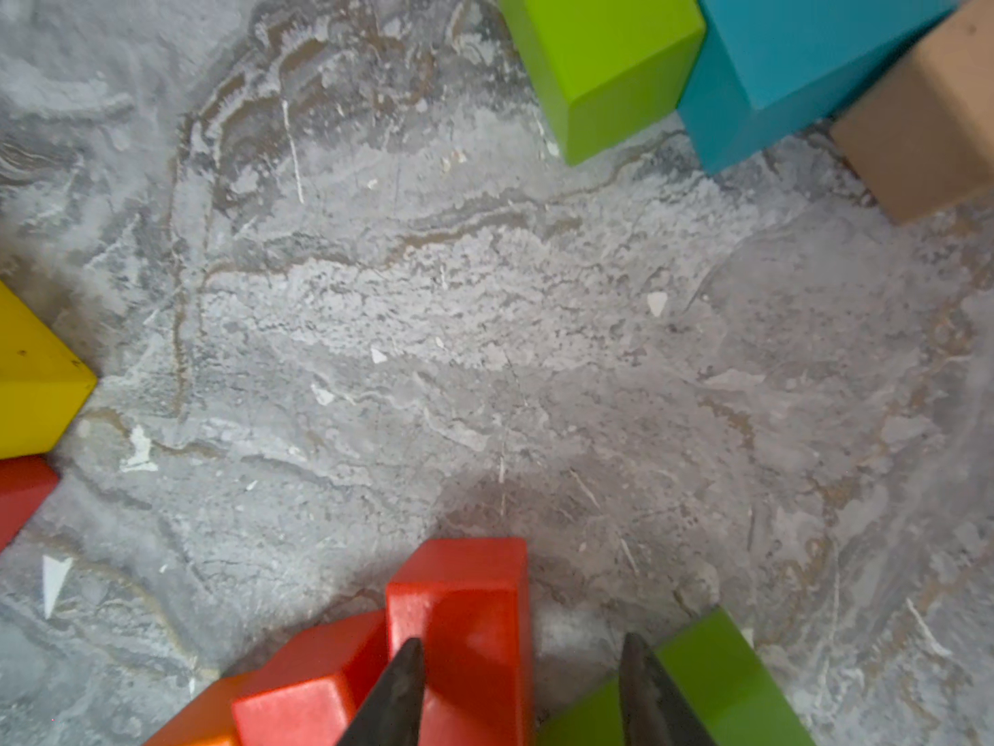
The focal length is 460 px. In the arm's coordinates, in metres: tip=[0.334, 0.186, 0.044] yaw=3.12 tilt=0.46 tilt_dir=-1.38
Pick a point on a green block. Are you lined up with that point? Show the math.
Green block: pixel (709, 659)
Where the gripper would land: (529, 663)
Gap right in the image: about 0.040 m
Gap up in the image: about -0.005 m
Image right, in the arm's axes = (cos(yaw), sin(yaw)) = (cos(3.12), sin(3.12)) = (-1.000, 0.022)
Image up, in the arm's axes = (-sin(yaw), cos(yaw)) = (-0.022, -1.000)
Move = gap right * image right + gap up * image up = 0.040 * (-1.000, 0.022) + (-0.005) * (-0.022, -1.000) = (-0.040, 0.006) m
Goal = tip + move = (0.334, 0.186) + (-0.040, 0.006) = (0.294, 0.192) m
Distance to move = sqrt((-0.040)^2 + 0.006^2) = 0.040 m
Lined up (within 0.02 m)? 0.040 >= 0.02, so no
